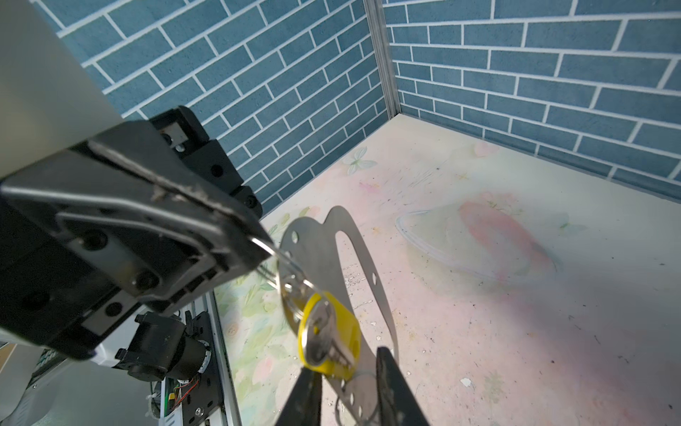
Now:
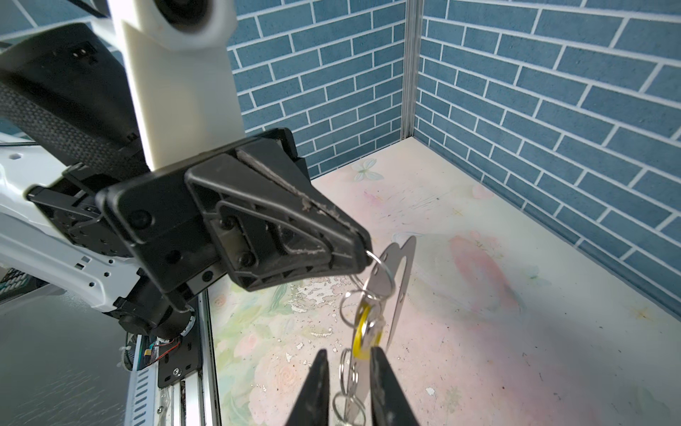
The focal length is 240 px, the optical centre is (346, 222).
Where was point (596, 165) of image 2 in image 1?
[611, 76]
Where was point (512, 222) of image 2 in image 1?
[526, 171]
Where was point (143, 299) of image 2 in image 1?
[146, 345]
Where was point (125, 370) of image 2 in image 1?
[153, 418]
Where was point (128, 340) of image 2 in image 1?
[153, 387]
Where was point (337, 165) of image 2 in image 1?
[330, 164]
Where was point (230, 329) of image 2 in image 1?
[246, 356]
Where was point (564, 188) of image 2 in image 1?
[579, 115]
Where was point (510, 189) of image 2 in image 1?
[517, 135]
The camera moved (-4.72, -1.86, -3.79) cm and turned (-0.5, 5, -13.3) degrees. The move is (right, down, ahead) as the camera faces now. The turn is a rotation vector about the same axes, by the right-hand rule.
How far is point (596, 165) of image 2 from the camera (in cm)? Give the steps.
In image 1: (611, 76)
Lens distortion: small, but non-square pixels can throw off triangulation
Depth ≈ 42.6 cm
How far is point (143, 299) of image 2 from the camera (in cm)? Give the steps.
In image 1: (146, 345)
Lens distortion: small, but non-square pixels can throw off triangulation
Depth ≈ 36.4 cm
